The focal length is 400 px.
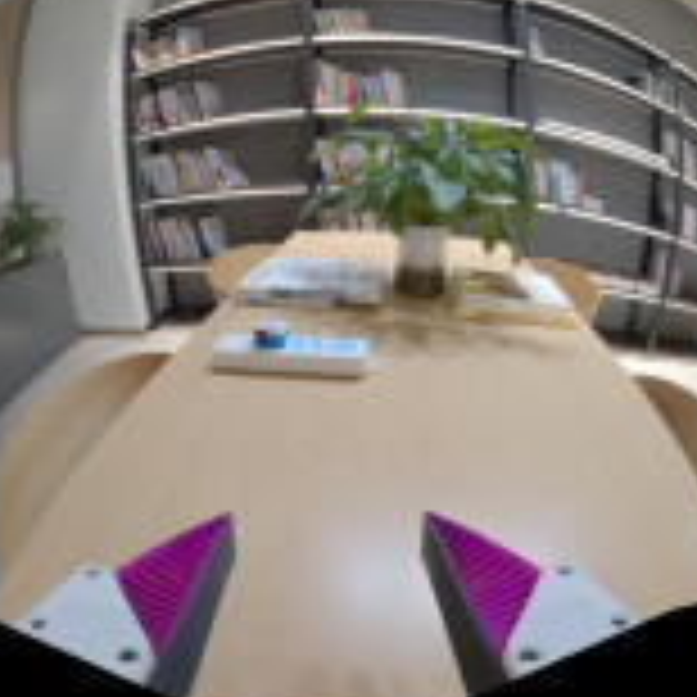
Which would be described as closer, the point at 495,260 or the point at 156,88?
the point at 495,260

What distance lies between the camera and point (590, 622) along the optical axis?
63mm

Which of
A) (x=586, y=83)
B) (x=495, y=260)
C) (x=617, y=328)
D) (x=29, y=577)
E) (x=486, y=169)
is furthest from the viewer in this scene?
(x=617, y=328)

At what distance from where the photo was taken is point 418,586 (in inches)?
9.60

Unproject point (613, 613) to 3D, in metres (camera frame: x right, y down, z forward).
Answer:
(0.069, 0.065, 0.063)

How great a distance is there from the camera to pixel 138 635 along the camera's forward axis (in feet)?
0.210

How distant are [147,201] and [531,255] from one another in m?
2.275

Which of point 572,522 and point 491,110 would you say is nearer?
point 572,522

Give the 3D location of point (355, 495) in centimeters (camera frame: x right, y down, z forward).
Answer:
(0.7, 12.4, 32.0)

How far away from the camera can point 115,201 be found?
1878 mm

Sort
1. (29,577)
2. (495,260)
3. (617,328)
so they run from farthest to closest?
(617,328) → (495,260) → (29,577)

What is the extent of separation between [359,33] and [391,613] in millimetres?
2206

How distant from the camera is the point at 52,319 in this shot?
2004mm

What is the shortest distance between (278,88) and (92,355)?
1928mm

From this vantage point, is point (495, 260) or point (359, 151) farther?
point (359, 151)

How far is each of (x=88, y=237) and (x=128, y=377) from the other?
80.40 inches

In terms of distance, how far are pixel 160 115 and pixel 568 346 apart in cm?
227.6

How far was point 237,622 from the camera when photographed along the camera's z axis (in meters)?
0.214

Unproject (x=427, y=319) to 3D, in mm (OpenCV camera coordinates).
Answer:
(127, -48, 625)

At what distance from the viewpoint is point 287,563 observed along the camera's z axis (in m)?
0.261

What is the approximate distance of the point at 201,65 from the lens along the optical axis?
67.48 inches

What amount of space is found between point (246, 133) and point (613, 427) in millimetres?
2257

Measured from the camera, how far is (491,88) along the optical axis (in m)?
1.696
